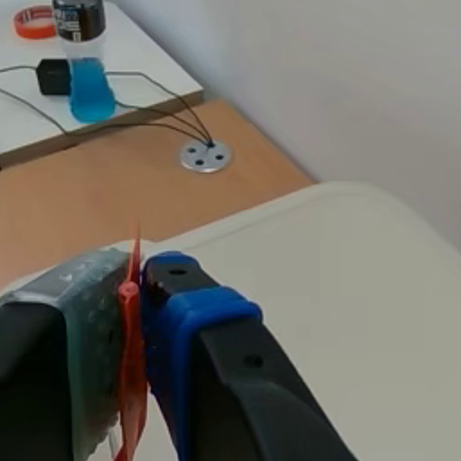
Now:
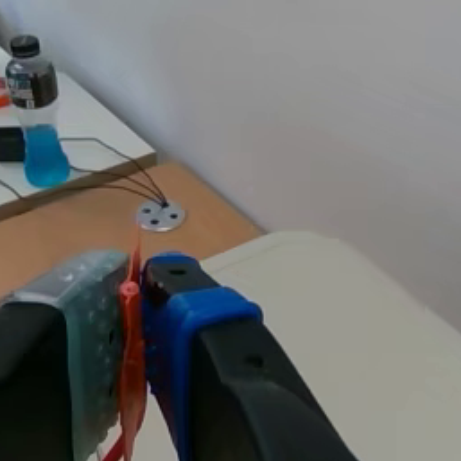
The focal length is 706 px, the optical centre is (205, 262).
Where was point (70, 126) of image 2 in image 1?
[117, 59]
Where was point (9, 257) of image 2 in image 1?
[53, 193]
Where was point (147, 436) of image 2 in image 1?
hidden
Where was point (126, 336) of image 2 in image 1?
moved
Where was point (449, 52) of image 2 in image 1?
out of view
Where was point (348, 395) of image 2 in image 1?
[391, 357]
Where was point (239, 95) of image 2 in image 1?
[292, 34]
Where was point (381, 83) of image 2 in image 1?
[445, 27]
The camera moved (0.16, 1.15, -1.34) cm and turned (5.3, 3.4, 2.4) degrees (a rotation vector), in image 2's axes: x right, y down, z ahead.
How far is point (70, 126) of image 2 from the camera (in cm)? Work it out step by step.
Match in image 1: (117, 59)
Lens distortion: small
With the camera's turn undone = (117, 59) rotated by (-5.3, -3.4, -2.4) degrees = (69, 131)
Disparity in y = 131 - 126 = 5 px, too small to triangulate
Depth ~ 119.6 cm
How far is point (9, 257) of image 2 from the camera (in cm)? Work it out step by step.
Match in image 1: (53, 193)
Lens distortion: small
With the camera's turn undone = (53, 193) rotated by (-5.3, -3.4, -2.4) degrees = (8, 265)
Disparity in y = 265 - 257 = 8 px, too small to triangulate
Depth ~ 95.2 cm
